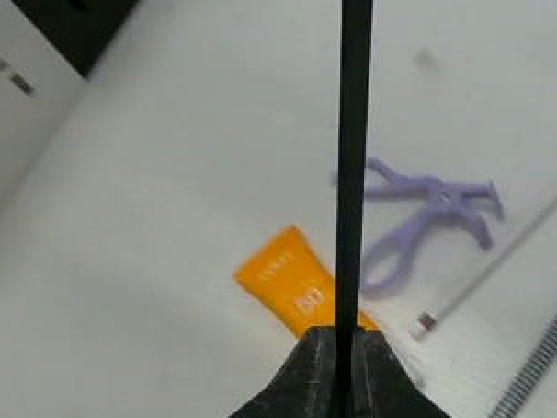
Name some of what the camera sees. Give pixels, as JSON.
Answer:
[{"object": "thin black stick", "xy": [361, 80]}]

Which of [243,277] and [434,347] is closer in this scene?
[434,347]

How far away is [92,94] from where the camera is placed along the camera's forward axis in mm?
509

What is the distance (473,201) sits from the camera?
0.395 metres

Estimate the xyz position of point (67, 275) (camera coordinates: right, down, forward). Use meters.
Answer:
(-0.129, 0.041, 0.455)

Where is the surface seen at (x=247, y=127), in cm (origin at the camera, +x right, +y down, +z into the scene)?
(-1.9, -5.0, 46.0)

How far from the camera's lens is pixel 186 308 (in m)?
0.421

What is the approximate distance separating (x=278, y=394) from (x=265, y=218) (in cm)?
32.8

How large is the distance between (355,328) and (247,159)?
1.044 feet

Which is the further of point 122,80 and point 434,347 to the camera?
point 122,80

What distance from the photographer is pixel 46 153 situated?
0.500 m

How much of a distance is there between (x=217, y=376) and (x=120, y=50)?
0.246m

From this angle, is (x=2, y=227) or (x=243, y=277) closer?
(x=243, y=277)

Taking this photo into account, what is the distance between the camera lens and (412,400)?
0.099 m

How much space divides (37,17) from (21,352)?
203mm

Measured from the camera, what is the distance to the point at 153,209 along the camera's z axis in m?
0.456

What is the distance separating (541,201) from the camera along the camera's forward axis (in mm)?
383

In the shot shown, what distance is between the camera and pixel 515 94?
0.414 meters
